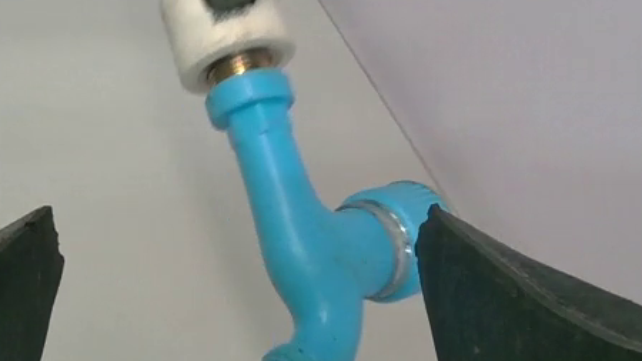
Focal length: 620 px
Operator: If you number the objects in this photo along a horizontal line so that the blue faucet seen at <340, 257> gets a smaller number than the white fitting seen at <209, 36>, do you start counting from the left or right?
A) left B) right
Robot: B
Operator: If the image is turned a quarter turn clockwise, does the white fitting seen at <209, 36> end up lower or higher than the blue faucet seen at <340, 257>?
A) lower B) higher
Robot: B
